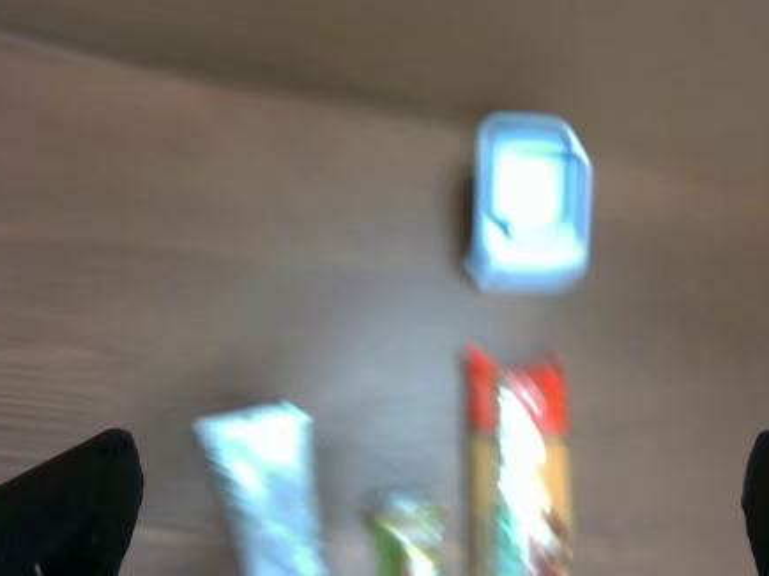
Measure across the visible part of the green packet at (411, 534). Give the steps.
Actual span ≈ 5.5 cm
Endpoints: (373, 534), (442, 534)
Apparent span = 442 − 373 = 69 px
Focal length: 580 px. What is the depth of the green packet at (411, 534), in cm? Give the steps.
Depth = focal length × actual span ÷ apparent span = 580 × 5.5 ÷ 69 = 46.2 cm
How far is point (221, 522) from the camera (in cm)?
42.6
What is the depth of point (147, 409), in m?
0.438
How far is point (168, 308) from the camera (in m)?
0.464
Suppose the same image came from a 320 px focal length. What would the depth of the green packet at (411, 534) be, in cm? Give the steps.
Depth = focal length × actual span ÷ apparent span = 320 × 5.5 ÷ 69 = 25.5 cm
